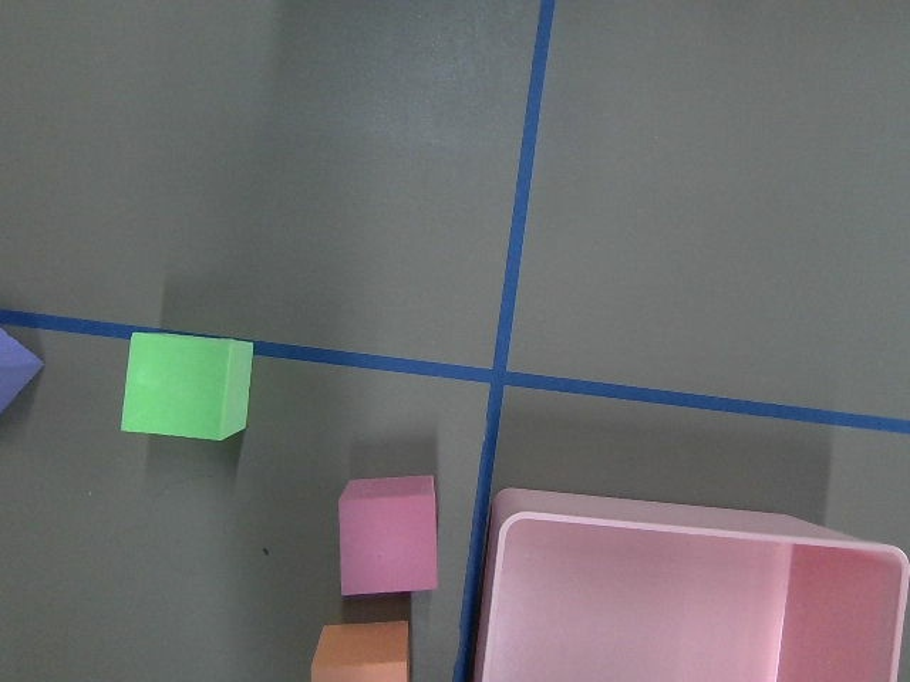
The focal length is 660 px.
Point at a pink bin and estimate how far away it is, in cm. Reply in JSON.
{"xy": [627, 590], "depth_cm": 47.5}
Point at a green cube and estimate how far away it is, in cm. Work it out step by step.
Pixel: (188, 382)
Edge pixels: (127, 380), (247, 392)
Size in the image = √((247 − 127)² + (392 − 380)²) = 121 px
Real size ≈ 7.4 cm
Distance = focal length × real size / size in the image = 660 × 7.4 / 121 = 40.4 cm
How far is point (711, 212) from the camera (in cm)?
47.8
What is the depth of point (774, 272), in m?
0.481
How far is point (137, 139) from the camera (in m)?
0.455
